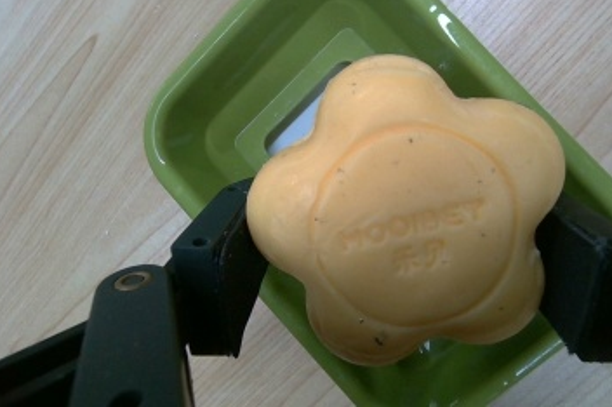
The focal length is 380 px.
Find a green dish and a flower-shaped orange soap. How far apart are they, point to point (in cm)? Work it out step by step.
Green dish: pixel (291, 33), depth ≈ 11.9 cm
Flower-shaped orange soap: pixel (399, 204), depth ≈ 5.8 cm
Gap across the image ≈ 5.9 cm
Depth gap = 11.9 - 5.8 = 6.1 cm
Total distance = √(gap across the image² + depth gap²) = √(5.9² + 6.1²) = 8.5 cm
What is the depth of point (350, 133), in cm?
6.0
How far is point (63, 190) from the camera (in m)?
0.159
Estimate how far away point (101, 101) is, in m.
0.153
